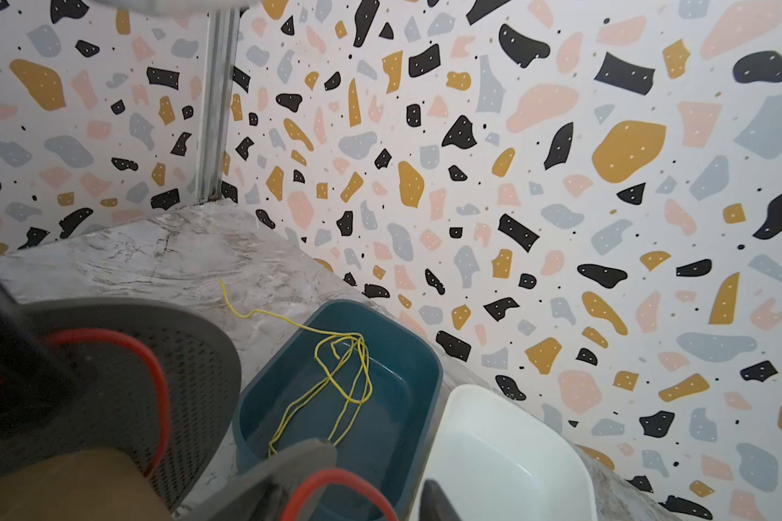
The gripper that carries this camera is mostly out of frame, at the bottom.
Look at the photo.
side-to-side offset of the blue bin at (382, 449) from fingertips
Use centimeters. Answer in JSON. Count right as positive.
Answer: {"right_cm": 3.5}
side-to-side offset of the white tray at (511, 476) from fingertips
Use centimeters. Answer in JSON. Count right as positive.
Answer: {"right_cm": 18.9}
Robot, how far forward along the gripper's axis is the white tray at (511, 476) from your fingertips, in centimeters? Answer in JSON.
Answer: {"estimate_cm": 23.3}
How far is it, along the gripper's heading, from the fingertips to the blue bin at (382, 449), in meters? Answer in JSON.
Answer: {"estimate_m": 0.228}
